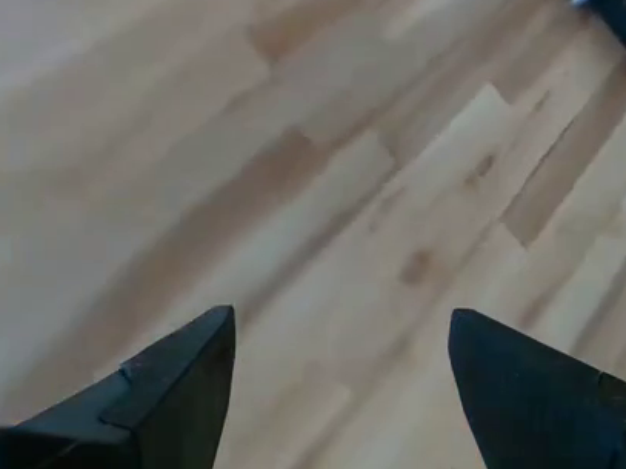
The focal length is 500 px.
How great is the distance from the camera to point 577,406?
66mm

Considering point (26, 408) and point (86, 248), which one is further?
point (86, 248)

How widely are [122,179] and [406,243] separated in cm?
22.2

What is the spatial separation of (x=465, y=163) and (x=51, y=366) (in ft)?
1.182

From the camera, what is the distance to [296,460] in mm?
336

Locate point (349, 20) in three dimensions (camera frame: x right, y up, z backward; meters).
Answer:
(0.032, 0.187, -0.438)

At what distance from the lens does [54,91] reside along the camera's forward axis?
334 millimetres

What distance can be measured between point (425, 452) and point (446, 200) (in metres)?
0.204

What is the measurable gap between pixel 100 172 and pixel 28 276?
0.080 m

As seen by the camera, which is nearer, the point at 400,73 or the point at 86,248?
the point at 86,248

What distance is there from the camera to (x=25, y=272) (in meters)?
0.304

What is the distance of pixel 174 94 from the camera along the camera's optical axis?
36.4 cm

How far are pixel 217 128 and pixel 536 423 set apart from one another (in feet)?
1.087

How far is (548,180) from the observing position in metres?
0.479

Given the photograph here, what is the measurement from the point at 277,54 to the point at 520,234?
0.265 m

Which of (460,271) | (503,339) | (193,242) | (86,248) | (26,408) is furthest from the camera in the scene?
(460,271)

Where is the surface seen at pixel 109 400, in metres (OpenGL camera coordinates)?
(-0.026, -0.022, -0.064)

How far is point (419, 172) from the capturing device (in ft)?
1.399

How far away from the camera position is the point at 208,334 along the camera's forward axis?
88 millimetres

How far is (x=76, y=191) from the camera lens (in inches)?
12.79

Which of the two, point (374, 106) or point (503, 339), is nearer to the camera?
point (503, 339)

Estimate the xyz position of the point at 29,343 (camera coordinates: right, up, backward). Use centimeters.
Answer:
(-17.1, -6.6, -29.6)

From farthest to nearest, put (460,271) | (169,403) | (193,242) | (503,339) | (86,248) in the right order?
(460,271), (193,242), (86,248), (503,339), (169,403)
